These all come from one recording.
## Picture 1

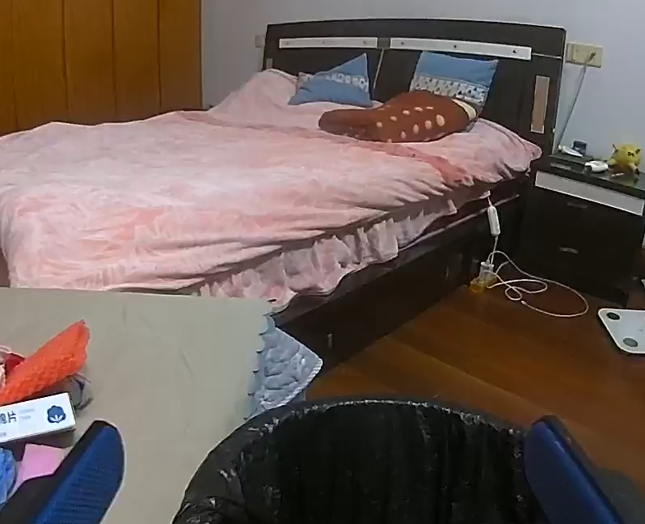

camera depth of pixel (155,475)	0.38 m
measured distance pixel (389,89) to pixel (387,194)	1.34 m
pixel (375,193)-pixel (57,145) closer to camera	pixel (375,193)
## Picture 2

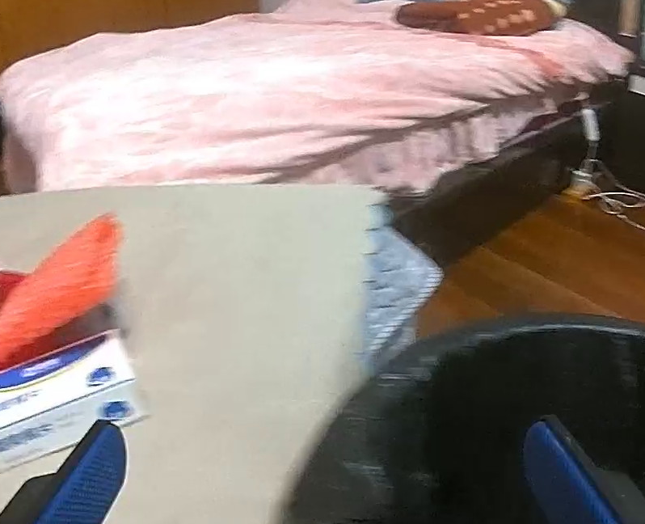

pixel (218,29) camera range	1.85 m
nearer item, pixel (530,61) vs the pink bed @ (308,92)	the pink bed @ (308,92)
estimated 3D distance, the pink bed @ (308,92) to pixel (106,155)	0.38 m
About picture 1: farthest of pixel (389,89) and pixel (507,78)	pixel (389,89)
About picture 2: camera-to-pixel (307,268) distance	0.38 m
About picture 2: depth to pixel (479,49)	1.22 m
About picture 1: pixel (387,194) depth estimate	1.36 m
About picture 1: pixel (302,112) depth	2.34 m
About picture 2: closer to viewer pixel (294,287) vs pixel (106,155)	pixel (294,287)
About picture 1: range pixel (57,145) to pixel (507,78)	1.95 m
